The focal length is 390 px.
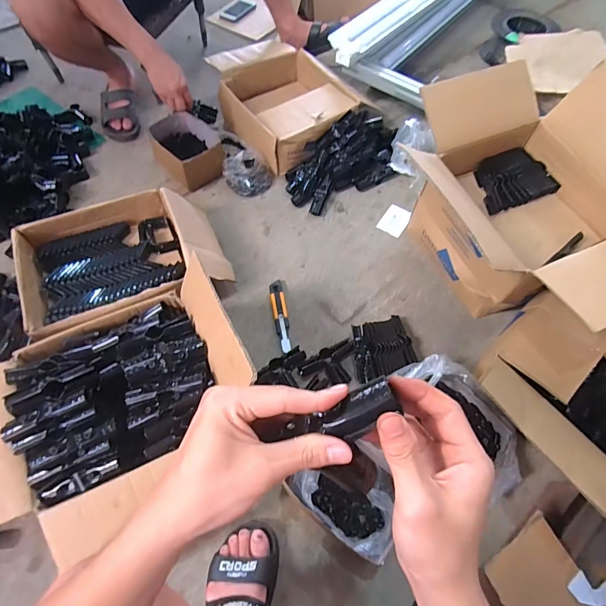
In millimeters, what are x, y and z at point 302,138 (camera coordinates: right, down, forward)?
(-2, -443, 1055)

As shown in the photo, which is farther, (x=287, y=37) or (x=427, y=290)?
(x=287, y=37)

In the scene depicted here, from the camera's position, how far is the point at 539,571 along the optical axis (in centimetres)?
63.9

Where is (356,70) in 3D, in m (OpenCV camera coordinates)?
(0.159, -0.692, 1.167)

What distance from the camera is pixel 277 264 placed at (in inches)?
38.68

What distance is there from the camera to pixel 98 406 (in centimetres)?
63.0

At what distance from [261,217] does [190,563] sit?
78.9cm

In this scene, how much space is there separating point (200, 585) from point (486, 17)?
6.047 feet

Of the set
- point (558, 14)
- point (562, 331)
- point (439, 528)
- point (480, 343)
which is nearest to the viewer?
point (439, 528)

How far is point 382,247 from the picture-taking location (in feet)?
3.326

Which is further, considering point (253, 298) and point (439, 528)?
point (253, 298)

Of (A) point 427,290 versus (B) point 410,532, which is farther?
(A) point 427,290

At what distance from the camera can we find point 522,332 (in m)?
0.767

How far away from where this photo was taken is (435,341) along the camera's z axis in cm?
89.8

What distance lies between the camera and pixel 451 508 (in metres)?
0.251

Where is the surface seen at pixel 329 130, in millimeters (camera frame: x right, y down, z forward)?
(72, -469, 1069)

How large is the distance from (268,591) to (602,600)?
54.1cm

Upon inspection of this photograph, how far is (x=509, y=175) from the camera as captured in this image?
866 mm

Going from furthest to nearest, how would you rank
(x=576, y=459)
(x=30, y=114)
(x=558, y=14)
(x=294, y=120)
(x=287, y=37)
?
(x=558, y=14) → (x=287, y=37) → (x=30, y=114) → (x=294, y=120) → (x=576, y=459)

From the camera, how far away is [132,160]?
113.1 centimetres

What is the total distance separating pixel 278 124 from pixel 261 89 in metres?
0.273

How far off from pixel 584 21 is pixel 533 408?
1.681 meters

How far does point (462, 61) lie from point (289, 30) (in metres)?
0.628
